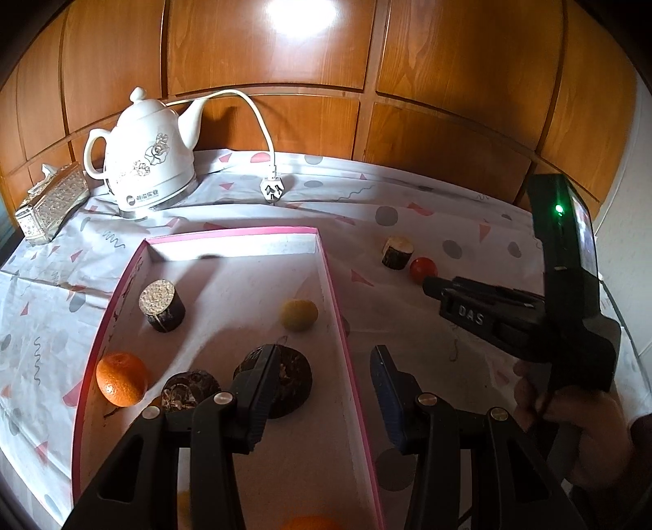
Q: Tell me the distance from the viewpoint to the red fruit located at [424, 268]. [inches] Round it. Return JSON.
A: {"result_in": 10}
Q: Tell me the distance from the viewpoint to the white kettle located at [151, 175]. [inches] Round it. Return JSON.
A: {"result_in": 10}
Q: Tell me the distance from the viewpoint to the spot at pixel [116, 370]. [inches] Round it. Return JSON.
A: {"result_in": 4}
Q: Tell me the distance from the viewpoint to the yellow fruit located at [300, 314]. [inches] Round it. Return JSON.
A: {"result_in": 7}
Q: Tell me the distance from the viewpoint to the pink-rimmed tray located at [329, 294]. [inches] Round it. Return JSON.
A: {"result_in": 8}
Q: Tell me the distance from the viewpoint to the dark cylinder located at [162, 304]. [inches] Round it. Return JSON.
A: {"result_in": 6}
